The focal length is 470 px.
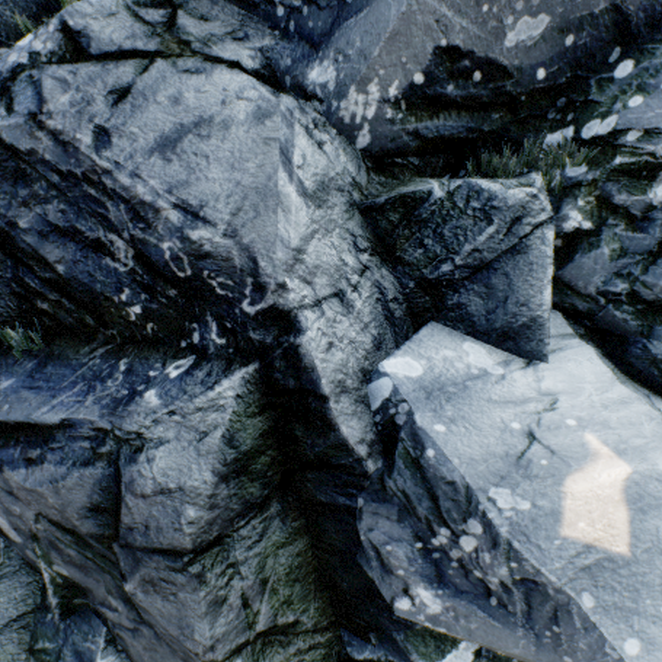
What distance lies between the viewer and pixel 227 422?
4.06 meters

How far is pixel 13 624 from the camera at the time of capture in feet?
18.7

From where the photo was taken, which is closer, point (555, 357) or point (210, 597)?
point (210, 597)

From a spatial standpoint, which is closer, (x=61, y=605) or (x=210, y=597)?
(x=210, y=597)

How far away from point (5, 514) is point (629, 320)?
280 inches

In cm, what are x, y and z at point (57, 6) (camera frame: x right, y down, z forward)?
(-268, -319, 425)

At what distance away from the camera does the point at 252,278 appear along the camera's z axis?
385cm

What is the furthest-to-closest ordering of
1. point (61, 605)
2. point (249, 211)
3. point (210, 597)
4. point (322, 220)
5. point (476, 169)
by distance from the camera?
point (61, 605) → point (476, 169) → point (210, 597) → point (322, 220) → point (249, 211)

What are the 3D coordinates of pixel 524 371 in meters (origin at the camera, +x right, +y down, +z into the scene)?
(1.86, 0.36, 4.56)

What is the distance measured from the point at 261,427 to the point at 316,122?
280 centimetres

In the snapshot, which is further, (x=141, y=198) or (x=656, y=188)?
(x=656, y=188)

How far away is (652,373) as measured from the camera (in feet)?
17.1

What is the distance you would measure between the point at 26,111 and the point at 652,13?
5.55 m

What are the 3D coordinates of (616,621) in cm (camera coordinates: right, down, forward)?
(209, 211, 366)

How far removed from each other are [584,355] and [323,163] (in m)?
3.34

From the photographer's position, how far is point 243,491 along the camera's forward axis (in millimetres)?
4331

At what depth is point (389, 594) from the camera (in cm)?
480

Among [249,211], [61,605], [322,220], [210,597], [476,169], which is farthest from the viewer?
[61,605]

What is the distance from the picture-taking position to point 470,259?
4.37m

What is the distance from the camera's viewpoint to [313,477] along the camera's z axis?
4.61 m

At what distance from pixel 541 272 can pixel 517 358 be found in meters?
0.89

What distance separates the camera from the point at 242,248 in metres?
3.74

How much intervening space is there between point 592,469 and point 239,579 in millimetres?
3322
